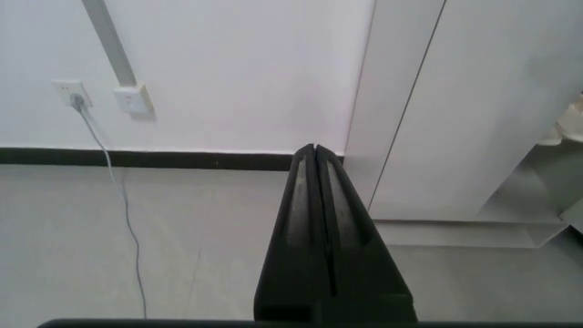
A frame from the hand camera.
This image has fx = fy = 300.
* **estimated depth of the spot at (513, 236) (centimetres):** 68.2
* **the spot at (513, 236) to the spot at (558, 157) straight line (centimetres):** 20.2
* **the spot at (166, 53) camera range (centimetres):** 56.7
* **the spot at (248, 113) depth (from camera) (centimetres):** 66.8
